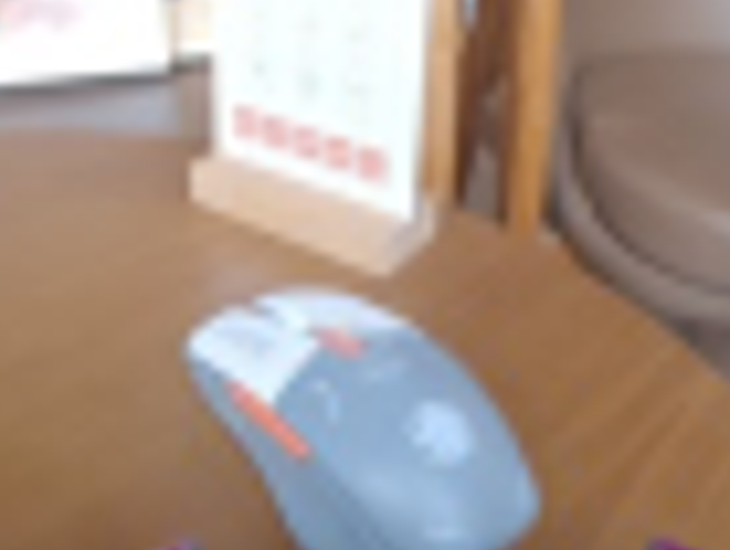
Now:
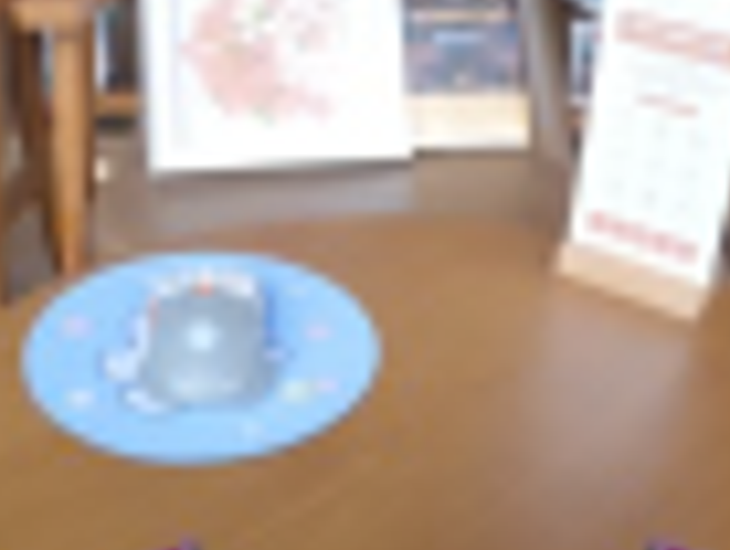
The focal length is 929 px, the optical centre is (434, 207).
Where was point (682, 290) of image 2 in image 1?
[370, 226]
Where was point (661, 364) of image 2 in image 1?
hidden
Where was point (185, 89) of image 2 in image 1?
out of view
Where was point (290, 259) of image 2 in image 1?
out of view
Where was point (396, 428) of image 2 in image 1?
out of view
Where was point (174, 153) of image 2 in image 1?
out of view
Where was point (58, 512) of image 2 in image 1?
out of view
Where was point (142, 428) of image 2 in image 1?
out of view
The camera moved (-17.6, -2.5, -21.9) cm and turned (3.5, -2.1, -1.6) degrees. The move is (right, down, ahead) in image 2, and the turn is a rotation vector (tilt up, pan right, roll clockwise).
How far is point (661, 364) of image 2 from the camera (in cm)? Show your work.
Match in image 1: hidden, so can't triangulate
Estimated depth ≈ 53.9 cm
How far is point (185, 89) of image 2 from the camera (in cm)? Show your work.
Match in image 1: out of view, so can't triangulate
Estimated depth ≈ 92.6 cm
